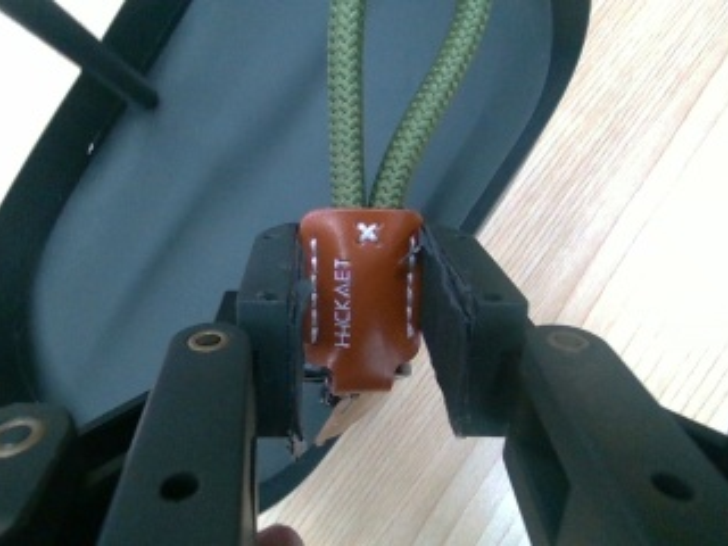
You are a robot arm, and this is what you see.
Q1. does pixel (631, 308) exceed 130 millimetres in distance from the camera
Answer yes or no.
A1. yes

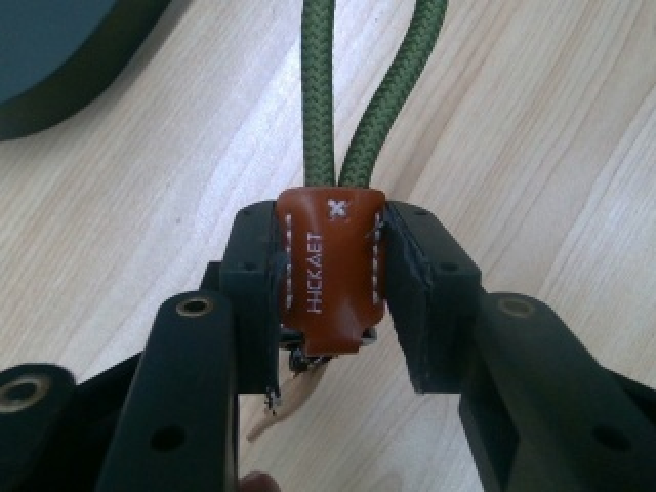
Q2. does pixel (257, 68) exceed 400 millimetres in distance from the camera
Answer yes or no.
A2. no

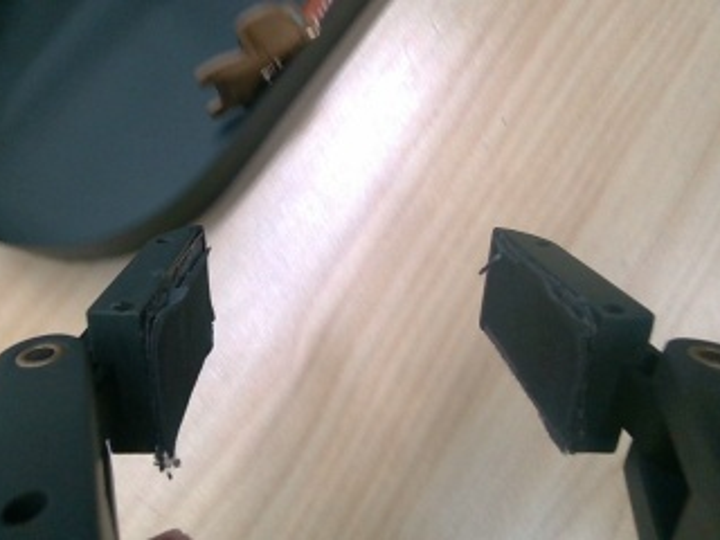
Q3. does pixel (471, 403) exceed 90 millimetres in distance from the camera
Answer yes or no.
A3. yes

